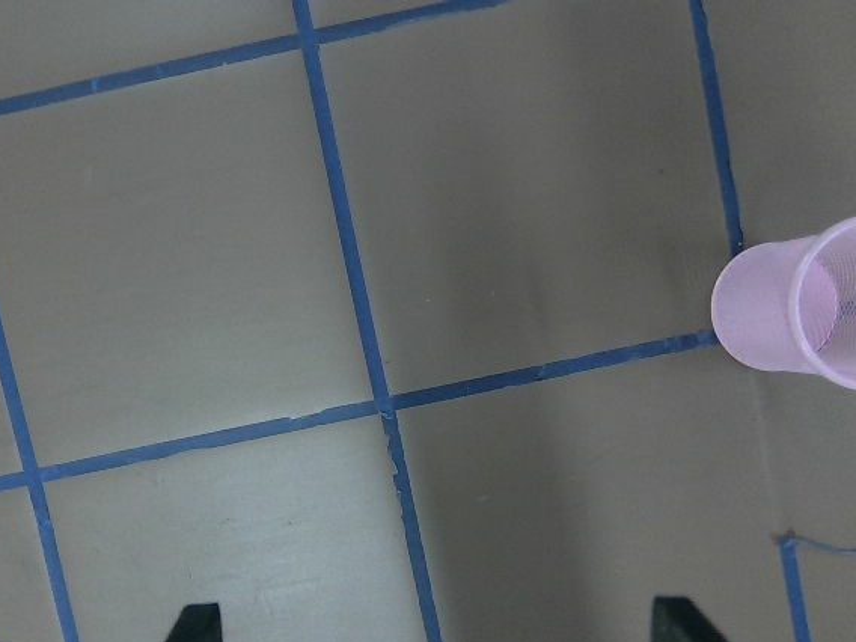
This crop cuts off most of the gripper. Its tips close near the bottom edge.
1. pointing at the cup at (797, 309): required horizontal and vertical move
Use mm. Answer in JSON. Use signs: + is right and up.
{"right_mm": 199, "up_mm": 63}
